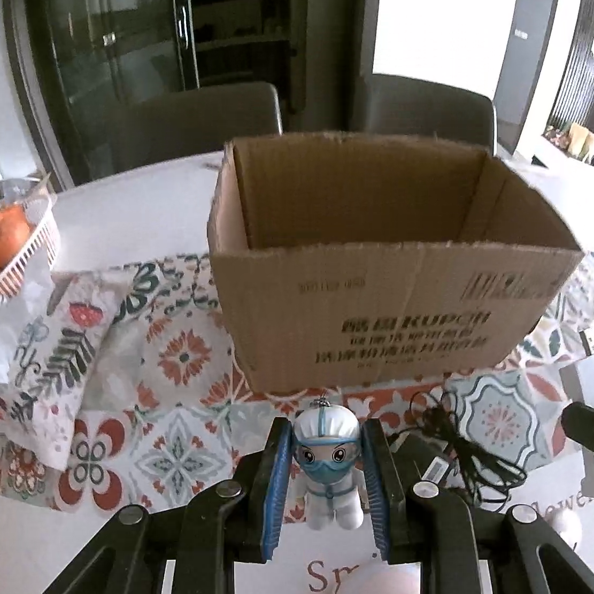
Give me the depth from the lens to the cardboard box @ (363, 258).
5.8 inches
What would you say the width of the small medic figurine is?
0.8 inches
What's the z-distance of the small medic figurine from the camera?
4.3 inches
